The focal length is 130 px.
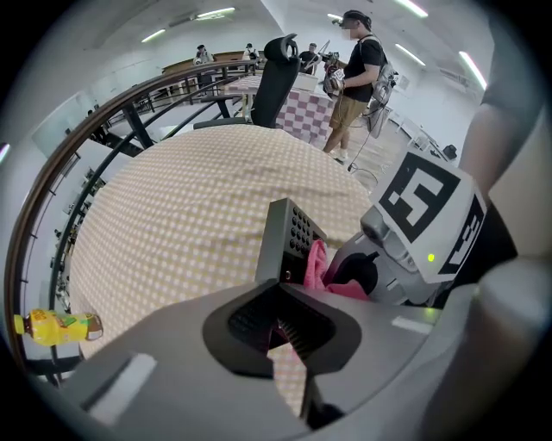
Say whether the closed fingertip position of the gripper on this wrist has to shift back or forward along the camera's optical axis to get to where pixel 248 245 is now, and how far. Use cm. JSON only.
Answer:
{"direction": "forward", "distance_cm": 11.8}

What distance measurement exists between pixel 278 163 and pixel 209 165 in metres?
0.187

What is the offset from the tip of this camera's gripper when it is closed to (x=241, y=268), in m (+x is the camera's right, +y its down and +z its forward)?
(-0.068, 0.032, 0.099)

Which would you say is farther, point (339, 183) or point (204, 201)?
point (339, 183)

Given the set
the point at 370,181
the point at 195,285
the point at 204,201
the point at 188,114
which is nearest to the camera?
the point at 195,285

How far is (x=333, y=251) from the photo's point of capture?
24.3 cm

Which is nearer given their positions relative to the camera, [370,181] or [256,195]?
[256,195]

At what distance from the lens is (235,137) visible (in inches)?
15.17

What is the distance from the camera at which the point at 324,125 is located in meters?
1.139

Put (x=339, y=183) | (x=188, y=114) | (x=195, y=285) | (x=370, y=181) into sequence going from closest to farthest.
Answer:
1. (x=195, y=285)
2. (x=339, y=183)
3. (x=370, y=181)
4. (x=188, y=114)

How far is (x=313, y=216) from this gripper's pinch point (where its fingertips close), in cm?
18.5

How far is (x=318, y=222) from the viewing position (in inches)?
10.47

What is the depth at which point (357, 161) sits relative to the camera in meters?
1.679

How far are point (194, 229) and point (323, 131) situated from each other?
151.3cm

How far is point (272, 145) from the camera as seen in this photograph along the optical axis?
15.01 inches

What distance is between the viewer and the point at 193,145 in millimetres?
350

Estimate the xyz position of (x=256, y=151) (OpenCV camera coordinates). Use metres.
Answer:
(-0.058, -0.199, 0.356)

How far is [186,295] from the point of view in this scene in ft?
0.577

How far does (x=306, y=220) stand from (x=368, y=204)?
290mm

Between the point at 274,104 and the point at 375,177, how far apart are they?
5.669ft

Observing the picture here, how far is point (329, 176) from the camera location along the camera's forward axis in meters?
0.347

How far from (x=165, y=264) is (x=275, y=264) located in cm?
22.8

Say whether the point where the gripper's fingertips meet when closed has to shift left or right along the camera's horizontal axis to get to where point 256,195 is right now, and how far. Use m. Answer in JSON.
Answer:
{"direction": "left", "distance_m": 0.050}

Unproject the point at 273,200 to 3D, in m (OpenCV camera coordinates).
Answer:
(-0.005, -0.039, 0.275)

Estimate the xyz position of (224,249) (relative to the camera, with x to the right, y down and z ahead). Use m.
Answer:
(-0.091, 0.055, 0.218)

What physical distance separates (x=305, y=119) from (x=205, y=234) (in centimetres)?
145.3

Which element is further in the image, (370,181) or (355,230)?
(370,181)
